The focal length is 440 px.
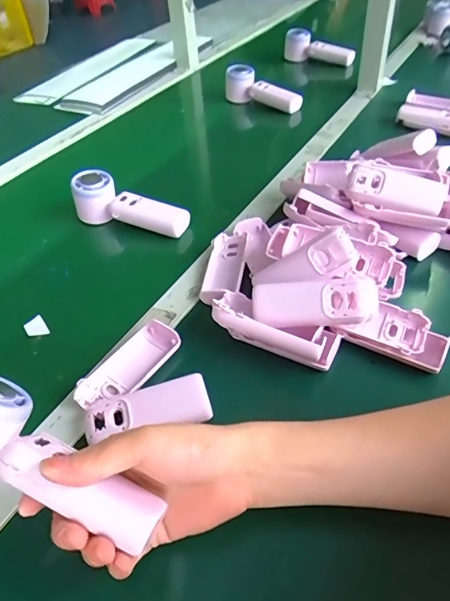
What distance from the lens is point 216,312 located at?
404 millimetres

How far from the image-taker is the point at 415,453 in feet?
0.957

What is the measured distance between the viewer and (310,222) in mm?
519

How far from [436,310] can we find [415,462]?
265mm

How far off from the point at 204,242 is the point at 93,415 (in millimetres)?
1074

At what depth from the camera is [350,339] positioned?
425mm

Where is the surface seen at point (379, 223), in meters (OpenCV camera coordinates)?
(0.179, -0.089, 0.515)

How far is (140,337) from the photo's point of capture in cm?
45.2

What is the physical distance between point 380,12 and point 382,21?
0.045 ft

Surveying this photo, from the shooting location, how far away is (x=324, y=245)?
0.421 m

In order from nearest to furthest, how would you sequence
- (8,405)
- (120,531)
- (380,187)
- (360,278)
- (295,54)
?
(120,531) < (8,405) < (360,278) < (380,187) < (295,54)

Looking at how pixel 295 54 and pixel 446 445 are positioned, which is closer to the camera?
pixel 446 445

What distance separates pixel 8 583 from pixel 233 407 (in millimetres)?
260

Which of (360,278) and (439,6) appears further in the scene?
(439,6)

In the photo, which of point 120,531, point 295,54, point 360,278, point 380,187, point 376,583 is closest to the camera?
point 120,531

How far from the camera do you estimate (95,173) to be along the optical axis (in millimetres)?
614

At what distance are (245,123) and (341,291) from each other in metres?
0.639

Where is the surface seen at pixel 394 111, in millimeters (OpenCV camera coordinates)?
(300, -333, 786)

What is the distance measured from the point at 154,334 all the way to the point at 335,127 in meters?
0.530

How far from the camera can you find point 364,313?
15.85 inches

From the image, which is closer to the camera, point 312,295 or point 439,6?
point 312,295

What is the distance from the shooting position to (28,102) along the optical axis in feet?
3.133

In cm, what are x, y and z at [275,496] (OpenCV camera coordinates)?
(3.5, 13.3, 30.2)
